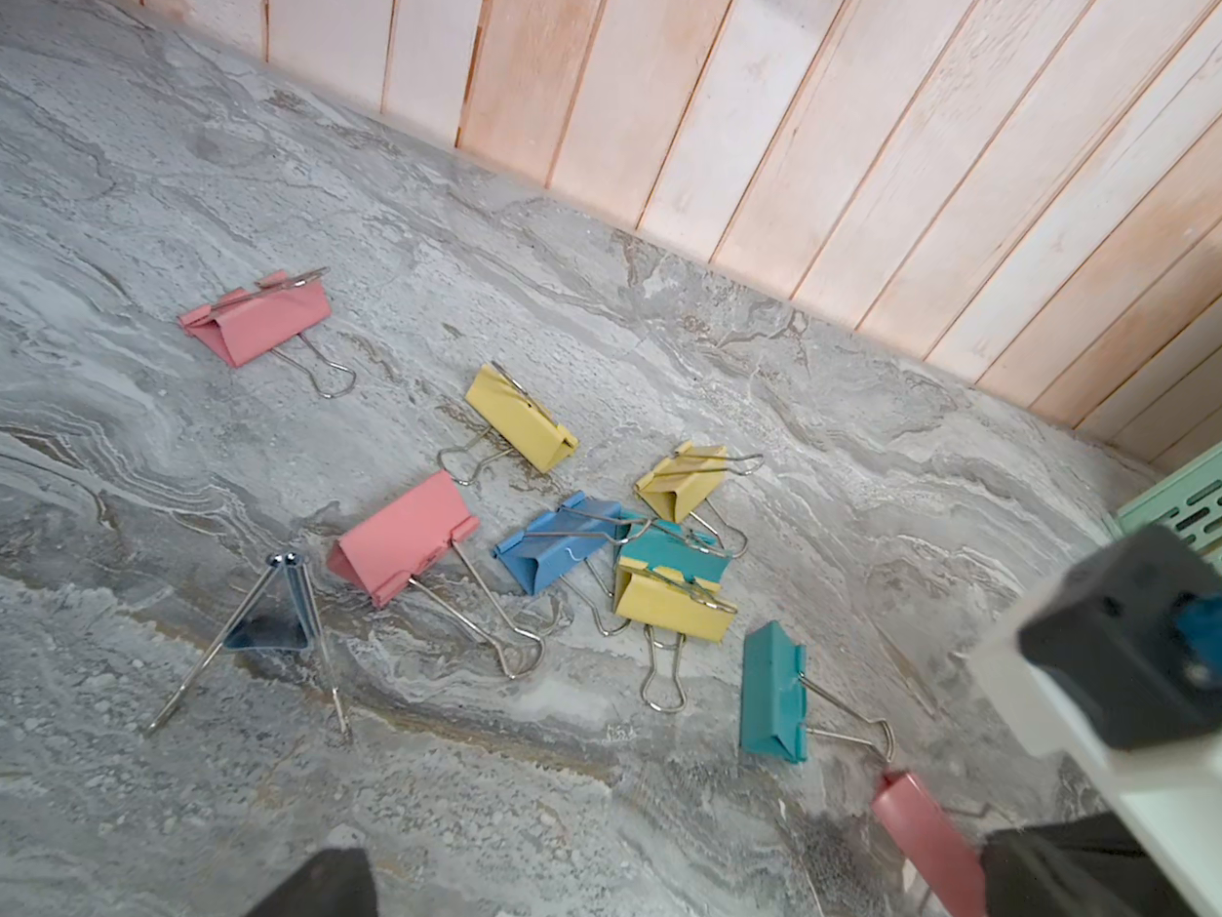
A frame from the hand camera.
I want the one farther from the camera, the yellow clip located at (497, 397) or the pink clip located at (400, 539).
the yellow clip
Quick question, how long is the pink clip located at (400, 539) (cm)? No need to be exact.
approx. 5 cm
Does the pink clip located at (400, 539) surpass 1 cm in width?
yes
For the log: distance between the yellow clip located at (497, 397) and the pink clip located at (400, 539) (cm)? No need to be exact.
approx. 9 cm
